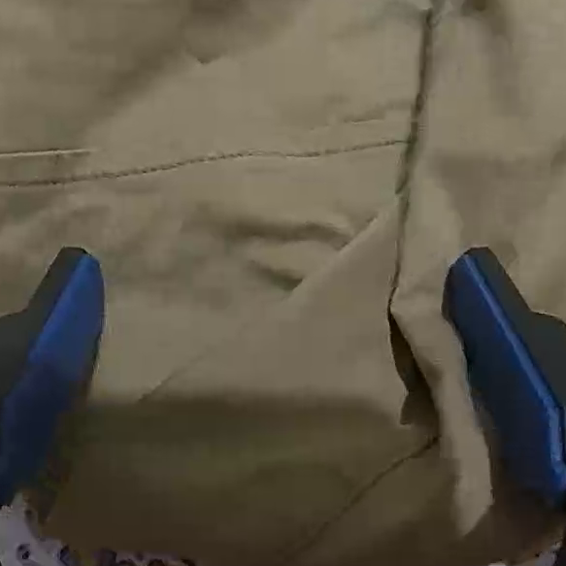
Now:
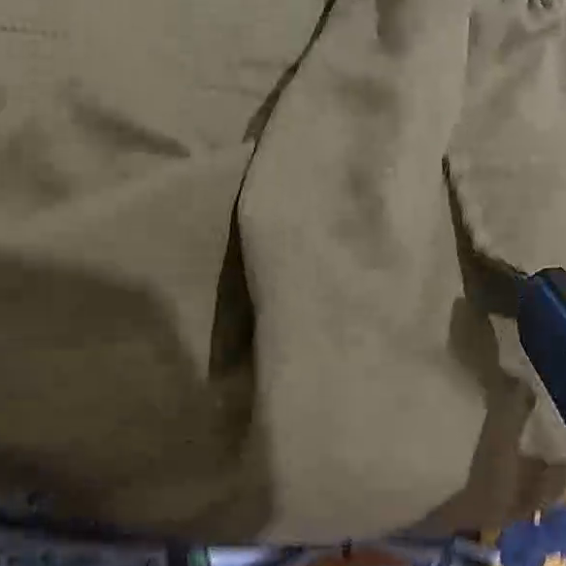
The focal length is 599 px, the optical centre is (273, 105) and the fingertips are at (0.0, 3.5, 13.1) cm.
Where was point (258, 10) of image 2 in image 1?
[360, 61]
